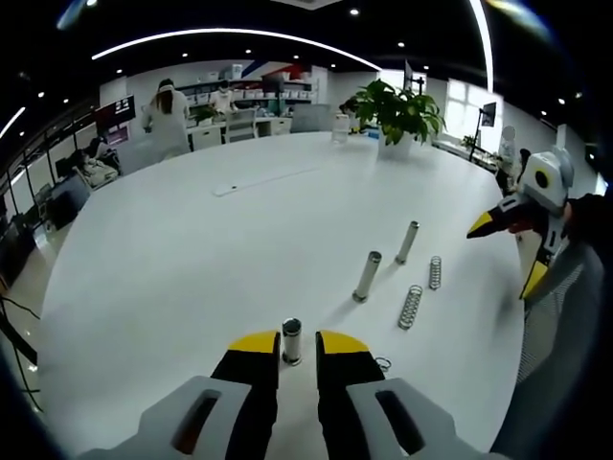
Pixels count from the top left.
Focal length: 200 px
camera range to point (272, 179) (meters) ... 0.46
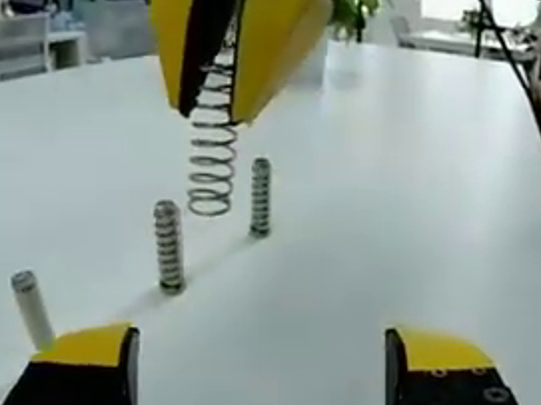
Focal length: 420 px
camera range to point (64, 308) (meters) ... 0.23
